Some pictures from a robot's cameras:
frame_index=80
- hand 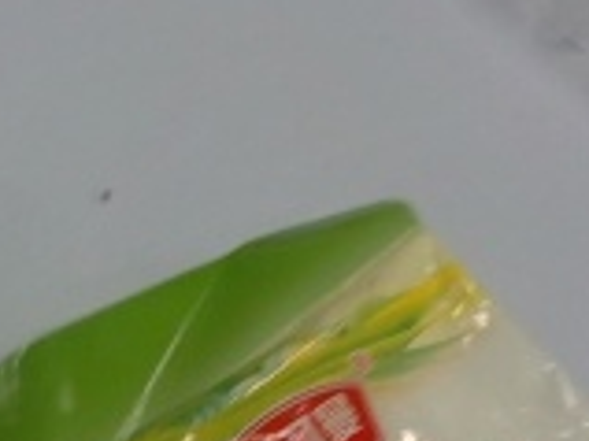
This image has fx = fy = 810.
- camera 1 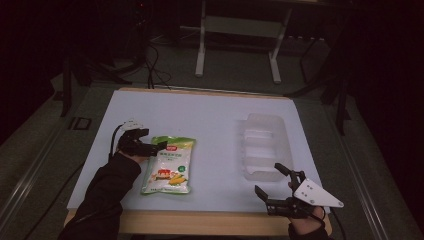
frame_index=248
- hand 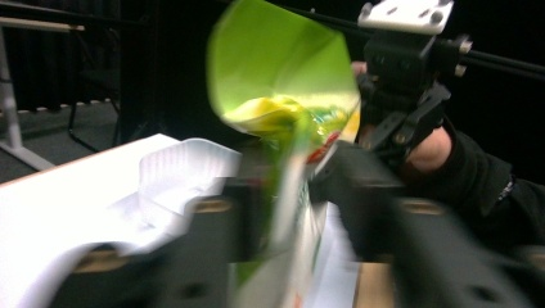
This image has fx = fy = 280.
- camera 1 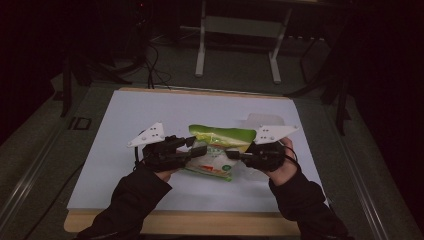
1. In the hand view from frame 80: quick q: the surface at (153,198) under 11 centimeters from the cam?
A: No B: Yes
A
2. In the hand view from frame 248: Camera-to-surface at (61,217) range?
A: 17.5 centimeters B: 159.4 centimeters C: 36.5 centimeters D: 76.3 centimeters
C
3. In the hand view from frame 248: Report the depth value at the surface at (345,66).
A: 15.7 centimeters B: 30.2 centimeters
A
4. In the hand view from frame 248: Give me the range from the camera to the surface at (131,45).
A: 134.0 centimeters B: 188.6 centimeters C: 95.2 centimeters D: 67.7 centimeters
A
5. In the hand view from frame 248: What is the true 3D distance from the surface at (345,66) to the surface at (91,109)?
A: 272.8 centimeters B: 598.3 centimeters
A
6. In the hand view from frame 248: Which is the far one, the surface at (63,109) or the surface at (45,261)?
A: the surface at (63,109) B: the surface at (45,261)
A
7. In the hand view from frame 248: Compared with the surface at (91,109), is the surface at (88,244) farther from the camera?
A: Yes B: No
B
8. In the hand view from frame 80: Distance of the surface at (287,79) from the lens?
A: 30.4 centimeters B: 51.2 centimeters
A
